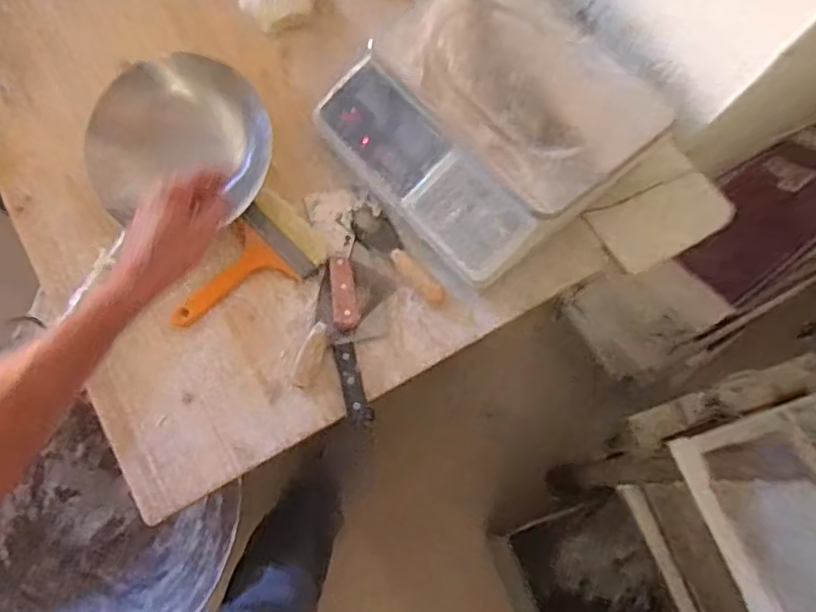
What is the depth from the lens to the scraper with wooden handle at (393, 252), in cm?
84.1
